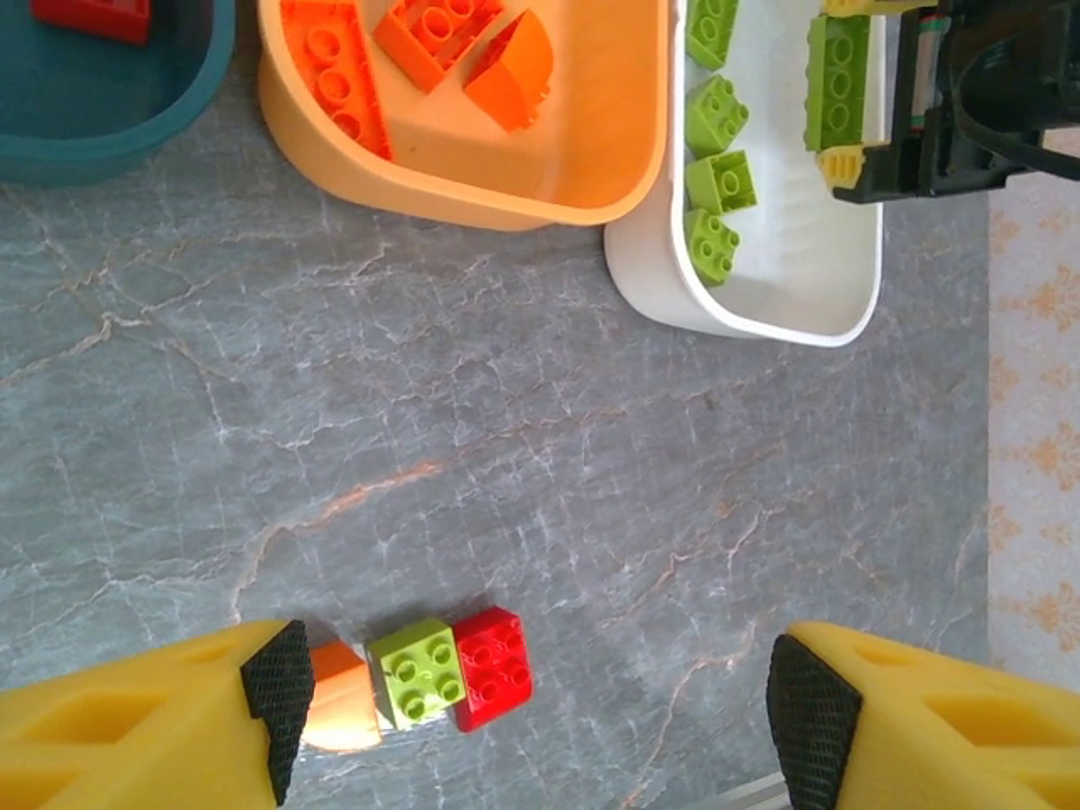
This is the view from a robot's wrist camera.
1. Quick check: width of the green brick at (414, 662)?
Approximately 3.2 cm
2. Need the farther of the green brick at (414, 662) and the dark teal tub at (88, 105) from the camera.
The green brick
